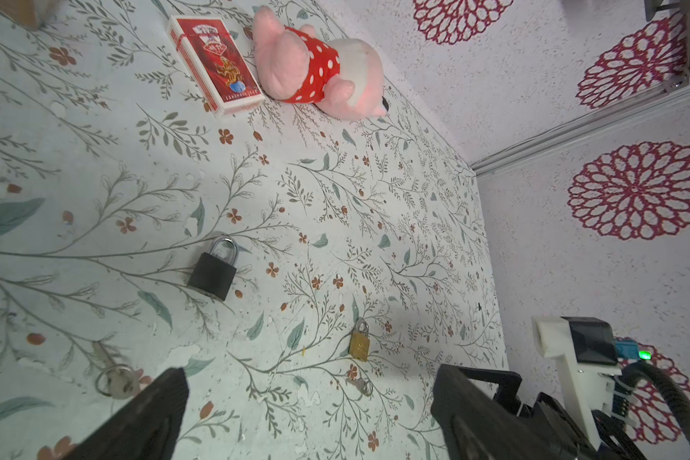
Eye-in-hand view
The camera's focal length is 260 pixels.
Input: Relative to the photo, should the ringed key @ (116, 379) be pushed down or up so it arrives at the black padlock @ (213, 271)?
Output: up
Input: To widen the gripper's gap from the ringed key @ (116, 379), is a move to the left or to the right needed?
Output: right
Input: Lateral avoidance of the black padlock @ (213, 271): which direction should the gripper move?
Output: right
